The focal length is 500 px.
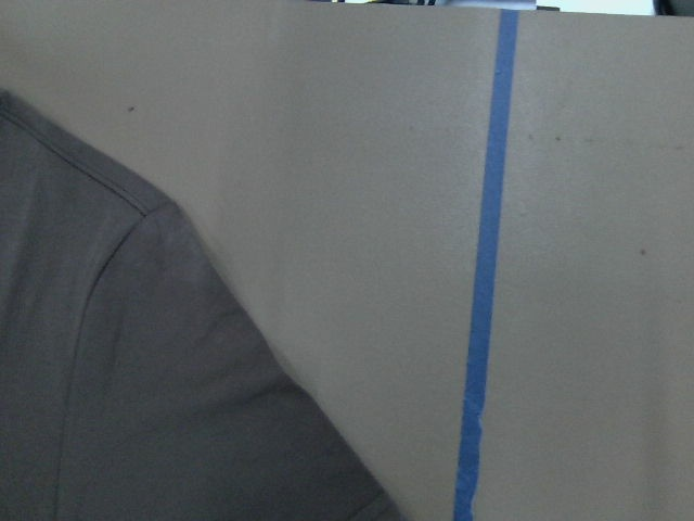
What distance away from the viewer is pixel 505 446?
24.7 centimetres

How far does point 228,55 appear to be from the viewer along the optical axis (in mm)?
312

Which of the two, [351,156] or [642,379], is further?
[351,156]

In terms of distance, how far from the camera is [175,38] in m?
0.318

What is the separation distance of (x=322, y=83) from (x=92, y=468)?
0.250 metres

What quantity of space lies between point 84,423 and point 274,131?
0.636 ft

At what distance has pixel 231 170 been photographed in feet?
0.968

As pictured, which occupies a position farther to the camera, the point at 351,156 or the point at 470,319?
the point at 351,156

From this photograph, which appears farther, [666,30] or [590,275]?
[666,30]

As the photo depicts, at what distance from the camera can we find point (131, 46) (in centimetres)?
32.0

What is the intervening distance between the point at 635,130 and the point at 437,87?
0.367 ft

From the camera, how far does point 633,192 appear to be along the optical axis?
0.269m

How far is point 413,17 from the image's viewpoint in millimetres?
304

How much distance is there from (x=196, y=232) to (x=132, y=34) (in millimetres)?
143

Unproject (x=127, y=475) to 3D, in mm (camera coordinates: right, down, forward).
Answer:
(-116, 114, 263)

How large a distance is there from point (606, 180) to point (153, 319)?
26.0 cm

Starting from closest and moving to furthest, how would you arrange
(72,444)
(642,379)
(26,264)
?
(642,379)
(72,444)
(26,264)

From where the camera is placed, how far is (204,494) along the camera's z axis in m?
0.257

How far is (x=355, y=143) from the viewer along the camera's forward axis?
0.954 ft

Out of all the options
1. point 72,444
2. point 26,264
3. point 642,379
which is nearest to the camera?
point 642,379

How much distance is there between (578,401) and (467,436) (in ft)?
0.188

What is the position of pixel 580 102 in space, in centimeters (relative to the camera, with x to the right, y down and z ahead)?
(13.1, -8.8, 28.3)

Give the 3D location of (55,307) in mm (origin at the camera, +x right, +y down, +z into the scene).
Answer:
(-168, 28, 287)
